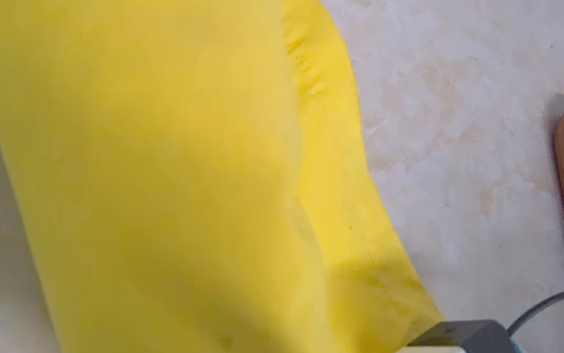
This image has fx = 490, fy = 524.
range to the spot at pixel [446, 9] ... 37.8 cm
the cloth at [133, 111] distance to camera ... 12.6 cm
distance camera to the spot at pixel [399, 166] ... 30.9 cm
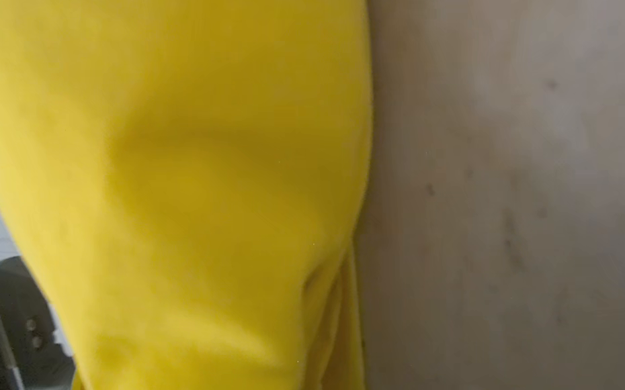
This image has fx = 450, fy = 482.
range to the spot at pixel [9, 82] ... 5.3 cm
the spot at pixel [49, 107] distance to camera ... 5.4 cm
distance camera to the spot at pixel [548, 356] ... 6.7 cm
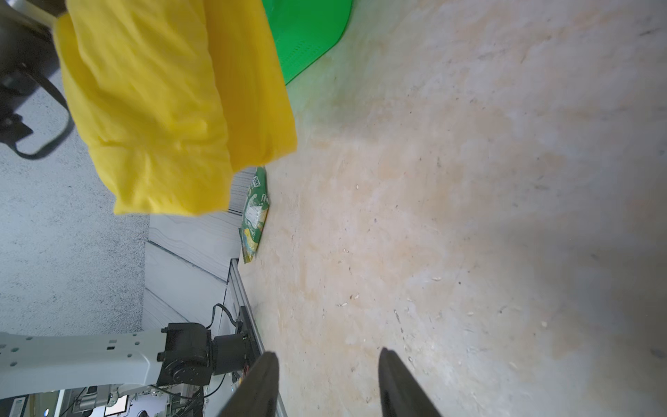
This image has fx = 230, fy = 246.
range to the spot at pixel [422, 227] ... 17.4 cm
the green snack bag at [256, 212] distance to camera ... 47.4 cm
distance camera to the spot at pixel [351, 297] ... 23.4 cm
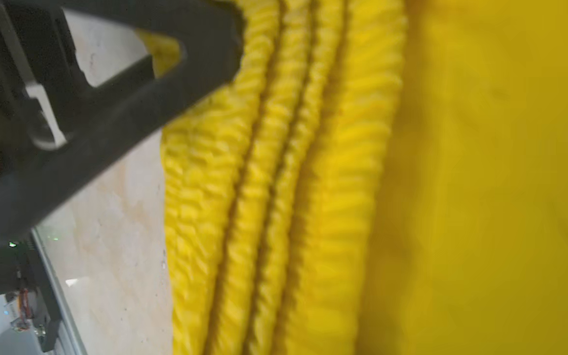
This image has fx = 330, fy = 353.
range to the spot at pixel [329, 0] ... 7.9 cm
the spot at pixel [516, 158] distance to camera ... 7.1 cm
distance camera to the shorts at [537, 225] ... 7.0 cm
